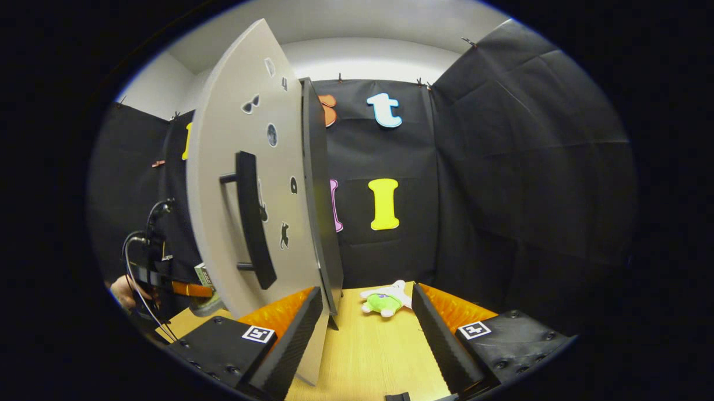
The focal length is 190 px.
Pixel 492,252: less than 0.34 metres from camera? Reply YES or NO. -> NO
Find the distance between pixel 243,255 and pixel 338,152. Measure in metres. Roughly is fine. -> 0.89
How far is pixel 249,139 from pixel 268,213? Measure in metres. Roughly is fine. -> 0.12
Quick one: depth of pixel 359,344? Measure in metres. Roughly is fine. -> 0.45
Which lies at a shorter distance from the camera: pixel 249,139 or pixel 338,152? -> pixel 249,139
